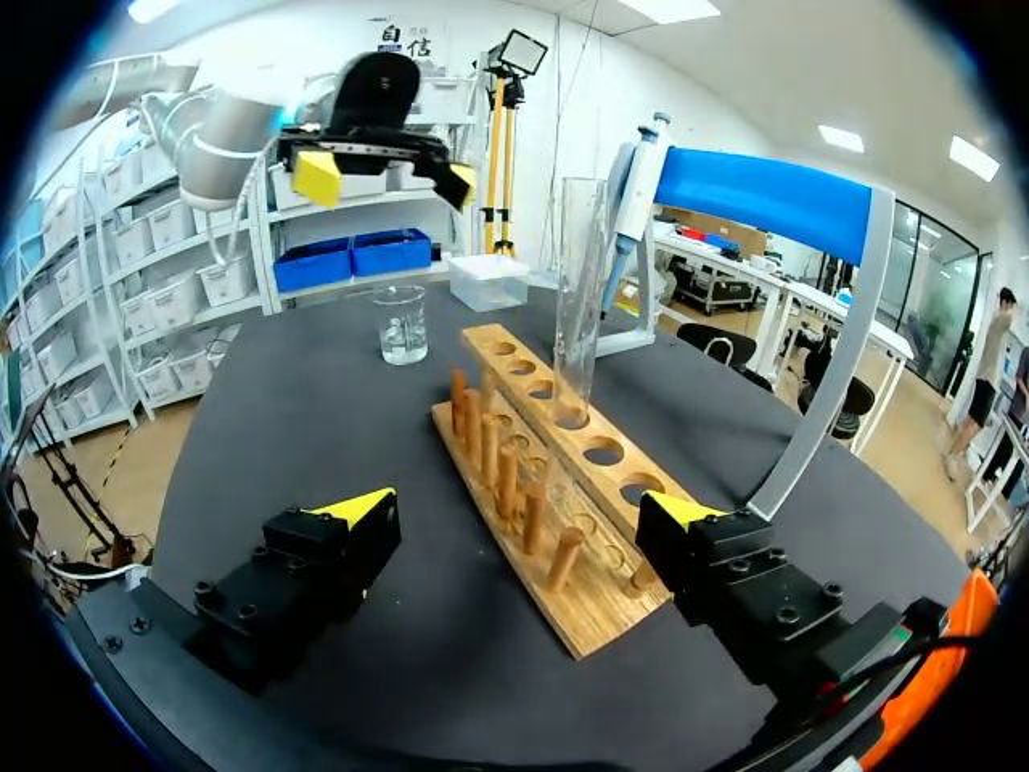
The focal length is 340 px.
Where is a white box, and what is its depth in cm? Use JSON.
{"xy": [487, 280], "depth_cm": 52.5}
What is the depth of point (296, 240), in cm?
171.5
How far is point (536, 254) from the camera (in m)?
2.593
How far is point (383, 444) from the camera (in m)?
0.279
